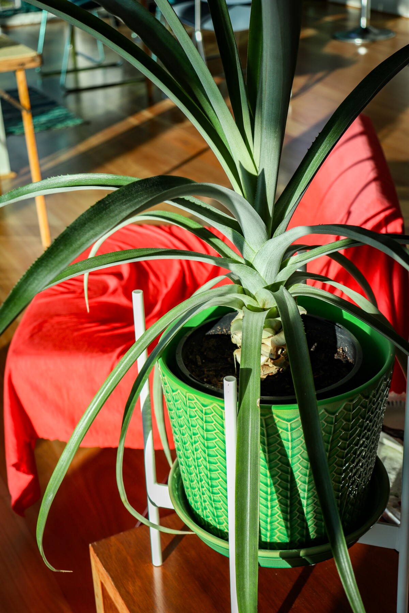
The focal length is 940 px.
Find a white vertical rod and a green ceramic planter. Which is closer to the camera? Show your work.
White vertical rod: at (146, 429), depth ~ 110.7 cm
Green ceramic planter: at (284, 445), depth ~ 91.5 cm
Compare the depths: 91.5 < 110.7
Answer: green ceramic planter
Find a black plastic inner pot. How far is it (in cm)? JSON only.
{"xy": [309, 324], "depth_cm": 107.2}
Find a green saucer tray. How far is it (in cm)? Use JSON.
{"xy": [286, 554], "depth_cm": 95.3}
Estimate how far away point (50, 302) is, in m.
2.075
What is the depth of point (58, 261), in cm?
73.1
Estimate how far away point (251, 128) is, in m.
0.929
